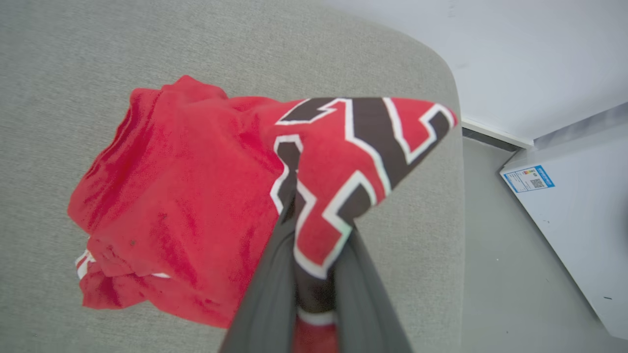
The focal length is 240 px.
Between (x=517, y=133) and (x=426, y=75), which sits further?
(x=517, y=133)

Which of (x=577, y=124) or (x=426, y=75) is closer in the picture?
(x=426, y=75)

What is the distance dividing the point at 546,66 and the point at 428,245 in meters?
0.535

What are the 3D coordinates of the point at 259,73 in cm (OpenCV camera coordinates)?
(-5.5, -10.4, 24.7)

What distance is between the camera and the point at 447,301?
23.8 cm

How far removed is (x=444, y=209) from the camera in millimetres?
265

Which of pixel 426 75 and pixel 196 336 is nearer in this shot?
pixel 196 336

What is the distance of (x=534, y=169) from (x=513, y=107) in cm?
28.5

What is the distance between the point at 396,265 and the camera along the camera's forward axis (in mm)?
232

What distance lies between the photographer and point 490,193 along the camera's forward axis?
0.856 meters

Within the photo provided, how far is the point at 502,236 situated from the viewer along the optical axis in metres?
0.825

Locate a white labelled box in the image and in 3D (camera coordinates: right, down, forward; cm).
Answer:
(579, 206), at (83.1, 10.2, 70.8)

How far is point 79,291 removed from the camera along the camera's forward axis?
16.6cm

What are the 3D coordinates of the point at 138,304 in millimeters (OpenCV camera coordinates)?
(-131, 98, 174)

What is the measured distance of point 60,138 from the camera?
0.185 m

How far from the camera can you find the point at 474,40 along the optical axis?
468 mm

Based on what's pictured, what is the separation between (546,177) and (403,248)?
0.834m

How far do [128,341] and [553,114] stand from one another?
0.935 meters
